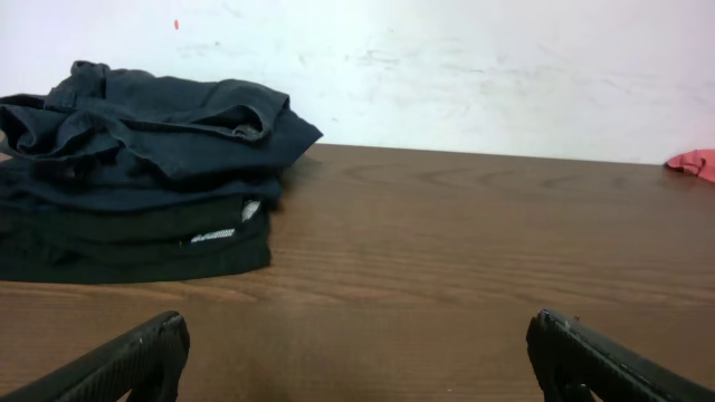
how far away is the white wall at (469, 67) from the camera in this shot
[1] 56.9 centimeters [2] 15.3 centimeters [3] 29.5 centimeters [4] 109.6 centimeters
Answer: 1
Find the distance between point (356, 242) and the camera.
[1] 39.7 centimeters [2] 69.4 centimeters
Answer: 1
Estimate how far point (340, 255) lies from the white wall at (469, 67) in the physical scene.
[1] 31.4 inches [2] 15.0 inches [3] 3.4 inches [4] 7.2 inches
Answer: 2
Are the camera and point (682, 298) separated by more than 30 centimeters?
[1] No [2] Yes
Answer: 2
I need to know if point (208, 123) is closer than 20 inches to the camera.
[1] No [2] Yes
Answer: 2
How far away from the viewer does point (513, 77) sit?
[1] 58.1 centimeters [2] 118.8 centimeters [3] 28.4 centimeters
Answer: 1
